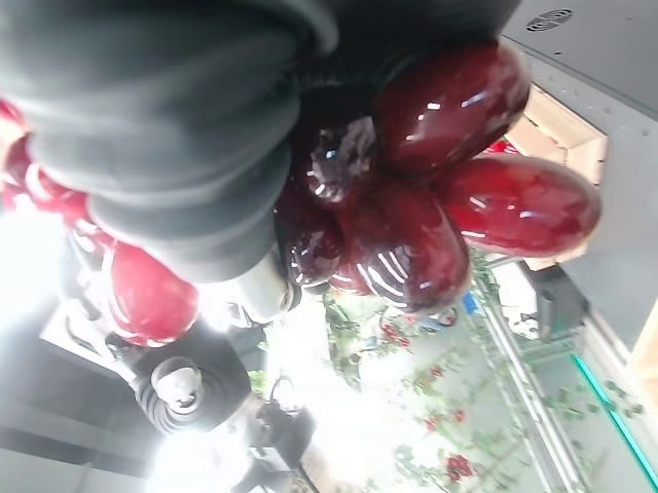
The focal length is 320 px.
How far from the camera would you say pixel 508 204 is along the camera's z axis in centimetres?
7.9

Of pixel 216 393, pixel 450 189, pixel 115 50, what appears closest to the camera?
pixel 115 50

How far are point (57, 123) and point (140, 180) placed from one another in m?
0.012

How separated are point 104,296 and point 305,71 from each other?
89 mm

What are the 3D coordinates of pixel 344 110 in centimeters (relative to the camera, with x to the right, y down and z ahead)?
(0.7, -3.5, 7.6)

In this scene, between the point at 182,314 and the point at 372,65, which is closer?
the point at 372,65

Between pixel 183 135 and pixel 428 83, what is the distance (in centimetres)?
5.3

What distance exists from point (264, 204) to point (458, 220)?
0.169 ft

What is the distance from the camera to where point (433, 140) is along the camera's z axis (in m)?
0.073

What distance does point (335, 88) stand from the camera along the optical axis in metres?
0.077

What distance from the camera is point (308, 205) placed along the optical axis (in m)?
0.084

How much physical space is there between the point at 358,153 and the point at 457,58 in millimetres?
27

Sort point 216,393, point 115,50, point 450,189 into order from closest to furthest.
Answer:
1. point 115,50
2. point 450,189
3. point 216,393

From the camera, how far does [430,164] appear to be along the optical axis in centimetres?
7.8

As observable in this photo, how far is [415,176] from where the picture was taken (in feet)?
0.268

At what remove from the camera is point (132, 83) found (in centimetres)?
4.1

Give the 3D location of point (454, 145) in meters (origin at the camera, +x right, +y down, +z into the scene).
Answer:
(0.032, -0.026, 0.074)

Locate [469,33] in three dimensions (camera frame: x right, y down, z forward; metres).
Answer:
(0.033, -0.048, 0.069)

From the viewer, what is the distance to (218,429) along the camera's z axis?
0.274 m

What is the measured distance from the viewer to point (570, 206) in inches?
3.02

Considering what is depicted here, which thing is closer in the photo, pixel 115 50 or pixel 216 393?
pixel 115 50

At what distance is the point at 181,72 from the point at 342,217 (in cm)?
5.2
